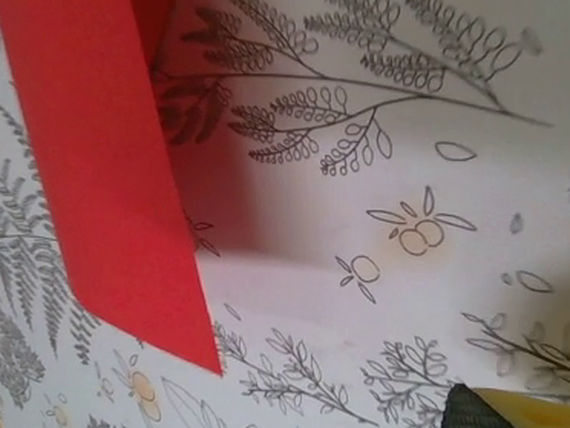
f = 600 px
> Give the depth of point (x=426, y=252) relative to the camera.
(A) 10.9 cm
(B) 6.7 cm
(A) 10.9 cm
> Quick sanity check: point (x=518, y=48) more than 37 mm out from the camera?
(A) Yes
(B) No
(A) Yes
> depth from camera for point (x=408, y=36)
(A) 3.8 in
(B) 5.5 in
(A) 3.8 in
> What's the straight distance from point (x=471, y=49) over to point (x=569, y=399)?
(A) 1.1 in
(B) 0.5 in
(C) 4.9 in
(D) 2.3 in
(D) 2.3 in
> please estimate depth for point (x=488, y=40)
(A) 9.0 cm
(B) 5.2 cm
(A) 9.0 cm
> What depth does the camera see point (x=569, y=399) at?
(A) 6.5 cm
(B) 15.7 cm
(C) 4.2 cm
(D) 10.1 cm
(D) 10.1 cm
